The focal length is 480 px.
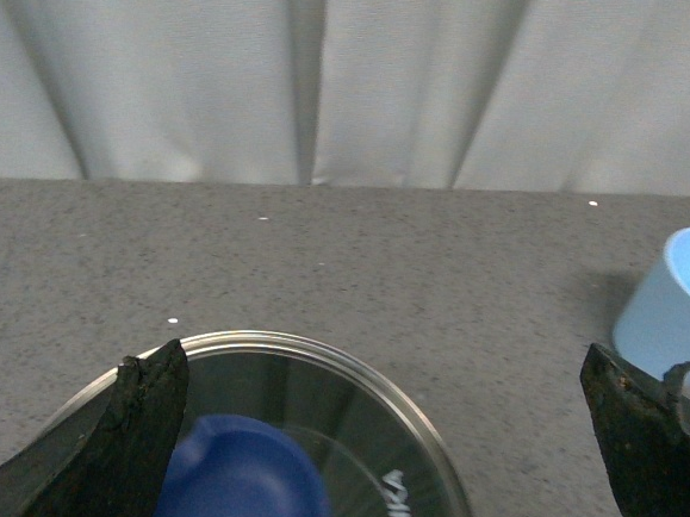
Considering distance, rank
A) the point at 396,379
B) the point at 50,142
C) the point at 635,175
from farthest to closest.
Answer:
the point at 635,175
the point at 50,142
the point at 396,379

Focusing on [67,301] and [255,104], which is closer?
[67,301]

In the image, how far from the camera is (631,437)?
0.08m

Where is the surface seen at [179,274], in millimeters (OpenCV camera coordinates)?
(-120, 12, 343)

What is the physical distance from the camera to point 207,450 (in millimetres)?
127

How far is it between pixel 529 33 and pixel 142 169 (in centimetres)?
32.0

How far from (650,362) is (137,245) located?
0.36 m

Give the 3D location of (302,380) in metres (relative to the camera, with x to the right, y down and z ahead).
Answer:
(-0.019, 0.055, 0.211)

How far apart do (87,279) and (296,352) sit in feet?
0.69

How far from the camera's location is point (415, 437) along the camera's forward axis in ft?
0.60

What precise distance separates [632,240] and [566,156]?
3.53 inches

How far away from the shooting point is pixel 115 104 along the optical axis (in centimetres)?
36.6

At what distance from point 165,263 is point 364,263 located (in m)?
0.15

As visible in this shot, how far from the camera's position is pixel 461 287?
35.6 cm

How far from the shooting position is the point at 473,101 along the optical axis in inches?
14.83

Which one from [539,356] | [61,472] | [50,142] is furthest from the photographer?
[50,142]

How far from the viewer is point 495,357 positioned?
1.037 feet

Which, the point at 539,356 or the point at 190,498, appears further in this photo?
the point at 539,356

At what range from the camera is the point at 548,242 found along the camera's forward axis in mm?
395

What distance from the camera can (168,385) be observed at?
87 millimetres

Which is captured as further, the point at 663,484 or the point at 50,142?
the point at 50,142

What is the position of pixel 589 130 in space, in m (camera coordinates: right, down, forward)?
(0.196, -0.103, 0.384)

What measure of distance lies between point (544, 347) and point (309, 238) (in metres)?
0.19
